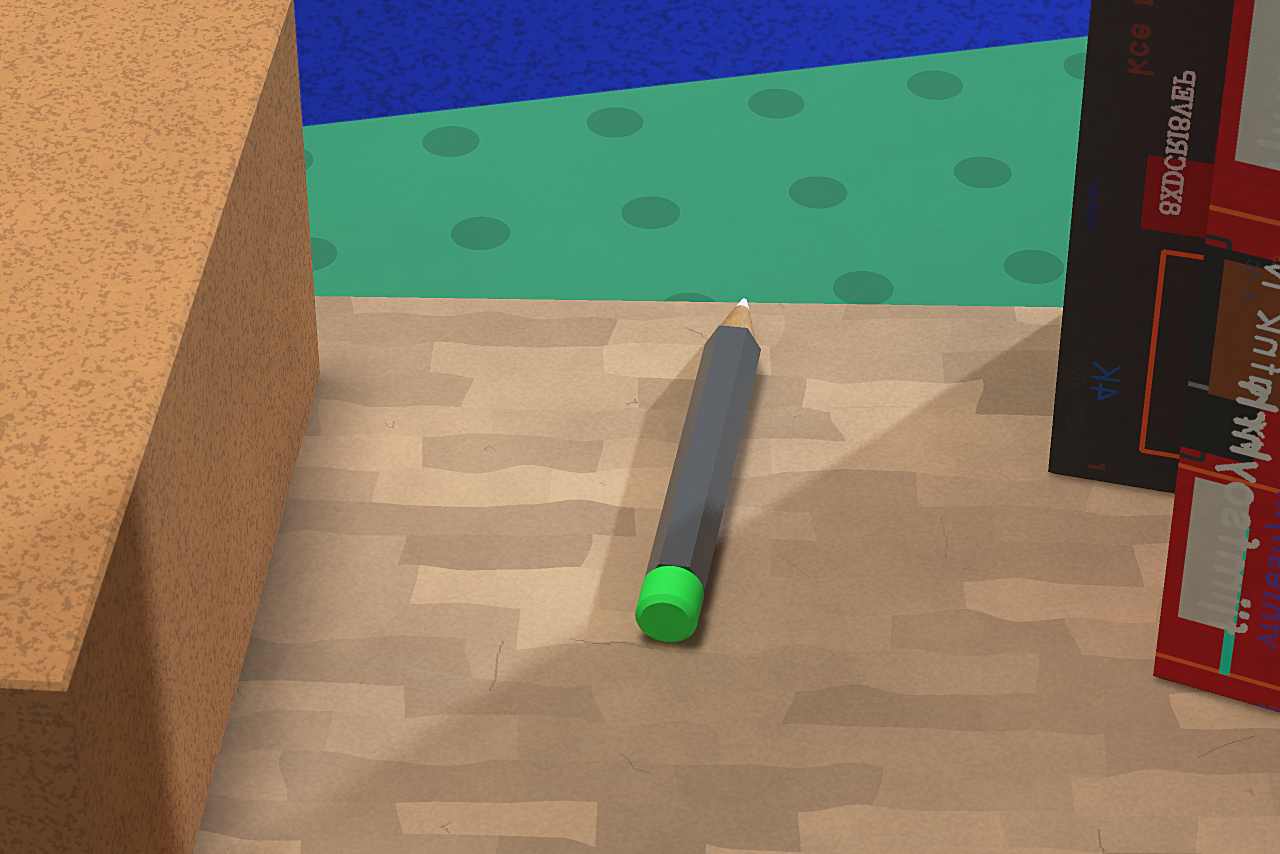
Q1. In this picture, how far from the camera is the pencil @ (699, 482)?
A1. ~57.0cm

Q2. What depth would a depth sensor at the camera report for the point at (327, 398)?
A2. ~60.5cm

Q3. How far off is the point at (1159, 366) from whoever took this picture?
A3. ~56.8cm

